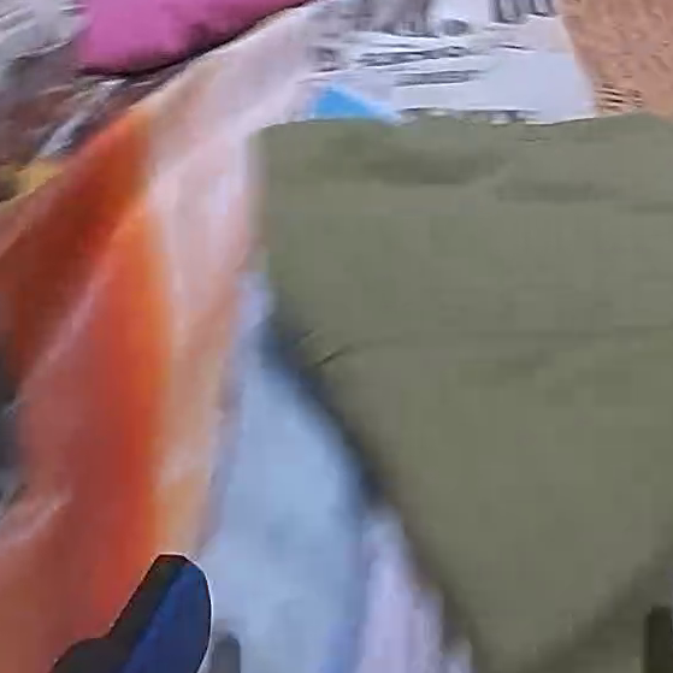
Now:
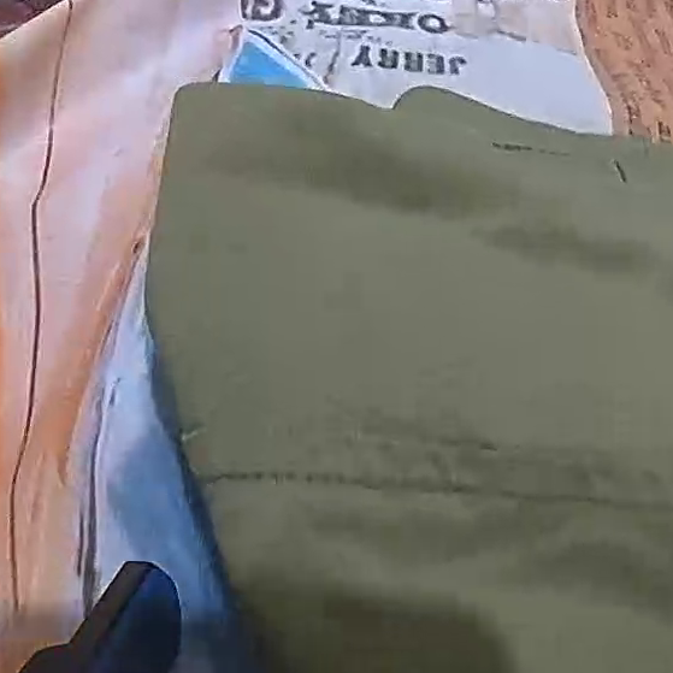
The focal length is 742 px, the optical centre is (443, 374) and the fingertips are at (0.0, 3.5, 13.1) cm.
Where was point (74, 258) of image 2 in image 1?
[211, 248]
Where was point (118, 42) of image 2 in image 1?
[222, 103]
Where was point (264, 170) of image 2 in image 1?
[328, 176]
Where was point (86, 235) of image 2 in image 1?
[218, 232]
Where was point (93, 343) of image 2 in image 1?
[232, 293]
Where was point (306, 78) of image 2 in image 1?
[367, 103]
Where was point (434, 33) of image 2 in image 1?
[455, 57]
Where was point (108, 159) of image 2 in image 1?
[227, 185]
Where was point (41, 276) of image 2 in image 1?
[189, 263]
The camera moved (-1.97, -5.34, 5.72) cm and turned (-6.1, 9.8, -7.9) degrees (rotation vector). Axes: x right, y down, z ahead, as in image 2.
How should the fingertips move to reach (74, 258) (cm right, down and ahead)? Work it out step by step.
Same point in image 1: (211, 248)
Lens distortion: large, but it mostly cancels out here
Corrected for the turn = (211, 248) rotated by (6.1, -9.8, 7.9) degrees = (82, 109)
Disparity in y = 109 - 258 = -149 px
Pixels from centre = 109 - 374 = -265 px
Depth = (focal length * move down - pixels from centre * move ahead) / disparity = (742 * (-5.34) - (-265) * 5.72) / (-149) = (-3962.28 - (-1515.8)) / (-149) = -2446.48 / (-149) = 16.4 cm
Right of the camera ~ -9.0 cm
Down from the camera ~ -2.8 cm
Offset = (right, down, depth) - fingertips = (-9.0, -2.8, 16.4) - (0.0, 3.5, 13.1) = (-9.0, -6.3, 3.3) cm
Between the fingers? no
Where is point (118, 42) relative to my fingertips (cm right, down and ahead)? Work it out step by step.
Same point in image 1: (222, 103)
Lens distortion: too large to triangulate
Depth by eye ~ 17.5 cm
Right of the camera ~ -8.9 cm
Down from the camera ~ -9.1 cm
Offset = (right, down, depth) - fingertips = (-8.9, -9.1, 17.5) - (0.0, 3.5, 13.1) = (-8.9, -12.6, 4.4) cm
Between the fingers? no
